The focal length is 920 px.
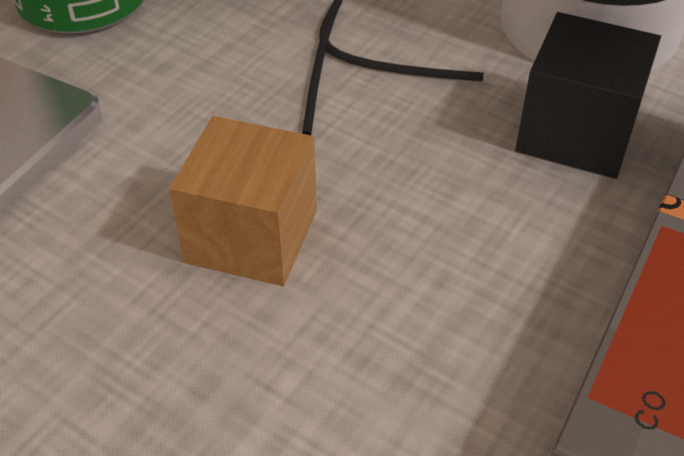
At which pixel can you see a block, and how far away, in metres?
(586, 93), 0.359 metres

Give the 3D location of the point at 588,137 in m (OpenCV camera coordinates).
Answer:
(0.100, -0.037, 0.373)

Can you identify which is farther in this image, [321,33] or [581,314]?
[321,33]

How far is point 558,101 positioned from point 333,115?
100 millimetres

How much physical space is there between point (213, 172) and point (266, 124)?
83 millimetres

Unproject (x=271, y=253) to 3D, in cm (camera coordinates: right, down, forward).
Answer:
(-2.6, 0.9, 33.3)

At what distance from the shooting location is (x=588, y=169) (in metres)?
0.385

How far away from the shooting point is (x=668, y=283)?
0.988ft

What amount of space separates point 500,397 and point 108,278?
0.497 ft

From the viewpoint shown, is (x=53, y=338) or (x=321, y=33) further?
(x=321, y=33)

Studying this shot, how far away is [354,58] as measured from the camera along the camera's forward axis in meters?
0.432

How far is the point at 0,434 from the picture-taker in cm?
30.4

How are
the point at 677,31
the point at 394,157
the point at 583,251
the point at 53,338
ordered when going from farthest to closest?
the point at 677,31, the point at 394,157, the point at 583,251, the point at 53,338

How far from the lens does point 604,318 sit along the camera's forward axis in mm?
335

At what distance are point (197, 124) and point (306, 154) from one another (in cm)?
9.0

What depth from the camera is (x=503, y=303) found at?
13.37 inches

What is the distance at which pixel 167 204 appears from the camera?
37.4cm

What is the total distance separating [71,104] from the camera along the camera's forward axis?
15.66 inches
